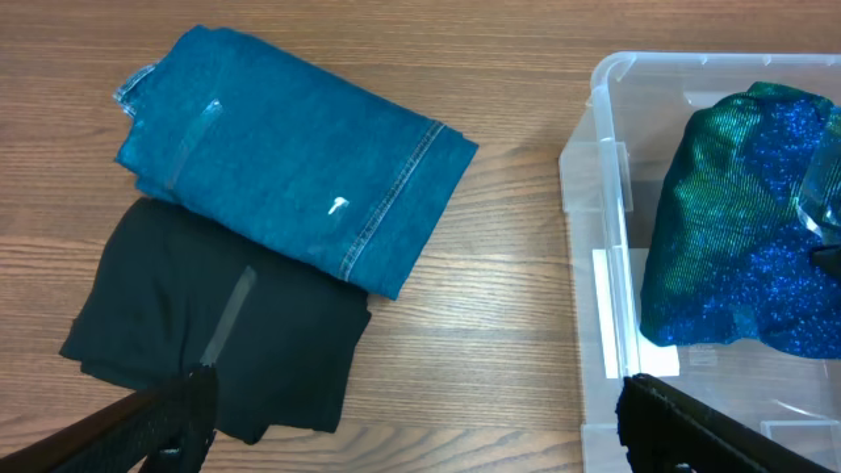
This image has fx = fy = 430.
Input: How far from the camera would you say the black cloth at (x=176, y=260) is? Answer in centimetres. Tell me briefly.
Output: Its depth is about 37.5 centimetres.
Input: What's the minimum gripper opening that fits around the blue denim cloth at (x=264, y=143)? Answer in centimetres. Tell me briefly.
Output: Around 17.7 centimetres, I'd say.
Input: how long is the blue denim cloth at (x=264, y=143)
Answer in centimetres. Tell me briefly.
Output: I'd say 31.1 centimetres.
